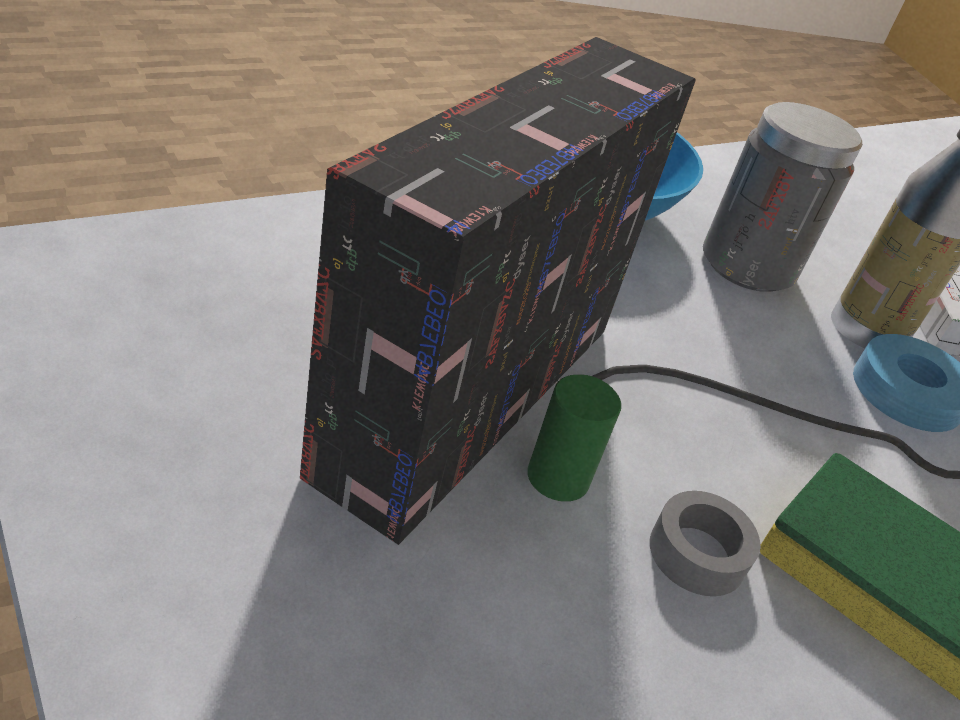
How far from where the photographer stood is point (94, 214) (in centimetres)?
205.9

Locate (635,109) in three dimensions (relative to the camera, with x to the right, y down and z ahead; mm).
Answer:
(71, -115, 408)

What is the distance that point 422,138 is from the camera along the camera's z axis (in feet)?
1.139

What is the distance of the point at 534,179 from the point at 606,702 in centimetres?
21.5

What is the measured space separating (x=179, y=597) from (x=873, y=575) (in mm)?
310

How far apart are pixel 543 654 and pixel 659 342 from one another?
245 millimetres

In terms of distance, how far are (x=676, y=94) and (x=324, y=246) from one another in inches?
7.96

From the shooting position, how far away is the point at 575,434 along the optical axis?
41.7 centimetres

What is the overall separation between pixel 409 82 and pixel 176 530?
271.3 cm

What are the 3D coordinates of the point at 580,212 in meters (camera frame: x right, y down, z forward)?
(0.045, -0.066, 0.396)

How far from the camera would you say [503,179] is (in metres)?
0.335

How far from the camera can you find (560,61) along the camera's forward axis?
0.434 metres

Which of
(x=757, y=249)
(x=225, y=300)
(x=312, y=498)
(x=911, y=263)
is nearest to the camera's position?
(x=312, y=498)

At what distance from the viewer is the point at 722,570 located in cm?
40.9

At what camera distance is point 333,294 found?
1.144ft

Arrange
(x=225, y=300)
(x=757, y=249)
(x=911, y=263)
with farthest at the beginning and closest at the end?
1. (x=757, y=249)
2. (x=911, y=263)
3. (x=225, y=300)

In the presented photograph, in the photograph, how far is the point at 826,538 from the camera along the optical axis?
0.425m

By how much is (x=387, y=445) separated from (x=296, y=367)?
128 mm

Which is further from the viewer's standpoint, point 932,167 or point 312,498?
point 932,167

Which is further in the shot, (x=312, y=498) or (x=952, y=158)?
(x=952, y=158)

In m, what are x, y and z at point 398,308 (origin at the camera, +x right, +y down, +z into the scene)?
(-0.030, -0.019, 0.333)

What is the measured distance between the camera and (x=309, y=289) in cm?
53.7
